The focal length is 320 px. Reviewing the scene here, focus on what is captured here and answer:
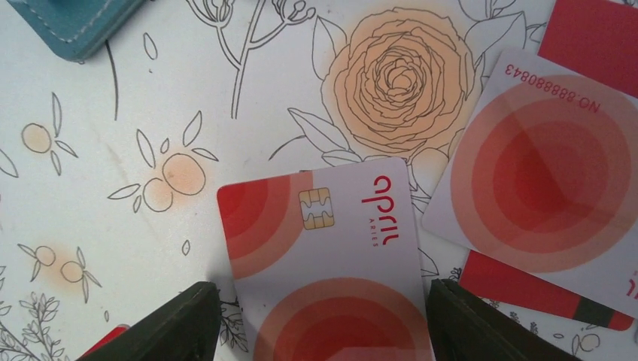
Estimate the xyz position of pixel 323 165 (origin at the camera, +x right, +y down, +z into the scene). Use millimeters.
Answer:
(1, -5, 90)

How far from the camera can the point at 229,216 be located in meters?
0.09

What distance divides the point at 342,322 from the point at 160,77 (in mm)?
87

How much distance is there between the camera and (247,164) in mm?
91

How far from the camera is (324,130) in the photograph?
0.09 meters

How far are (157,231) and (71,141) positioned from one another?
0.04 m

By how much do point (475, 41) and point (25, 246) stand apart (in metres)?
0.14

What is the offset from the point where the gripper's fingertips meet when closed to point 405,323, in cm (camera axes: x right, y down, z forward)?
(2.4, 0.8, 0.2)

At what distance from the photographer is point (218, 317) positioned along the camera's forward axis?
0.10 m

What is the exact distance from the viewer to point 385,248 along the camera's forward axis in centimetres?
9.4

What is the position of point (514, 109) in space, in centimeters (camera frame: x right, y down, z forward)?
(5.2, -2.0, 8.6)

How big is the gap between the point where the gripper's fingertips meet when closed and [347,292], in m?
0.006

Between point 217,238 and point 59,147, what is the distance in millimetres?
51

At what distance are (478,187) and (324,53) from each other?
0.06 meters

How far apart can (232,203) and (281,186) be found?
15 millimetres

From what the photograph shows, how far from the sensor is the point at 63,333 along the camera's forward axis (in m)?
0.10

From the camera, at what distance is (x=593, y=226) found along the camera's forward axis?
91 millimetres

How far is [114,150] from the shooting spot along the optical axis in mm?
90

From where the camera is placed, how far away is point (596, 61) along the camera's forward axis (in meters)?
0.08

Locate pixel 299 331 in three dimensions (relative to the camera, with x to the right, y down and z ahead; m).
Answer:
(-0.006, 0.045, 0.098)

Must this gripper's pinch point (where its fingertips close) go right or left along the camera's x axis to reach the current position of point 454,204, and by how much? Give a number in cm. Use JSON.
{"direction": "right", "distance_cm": 3.6}
